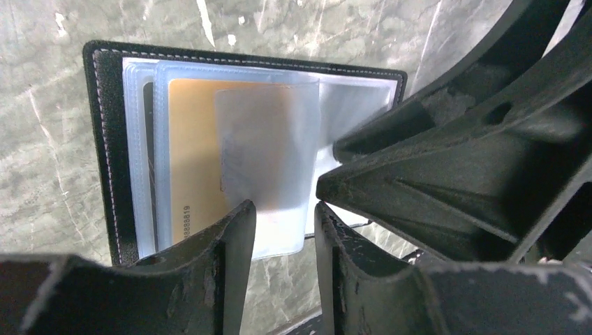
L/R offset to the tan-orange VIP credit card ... 3.8 centimeters left.
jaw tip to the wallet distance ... 5.0 centimeters.
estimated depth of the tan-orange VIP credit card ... 13.8 centimeters.
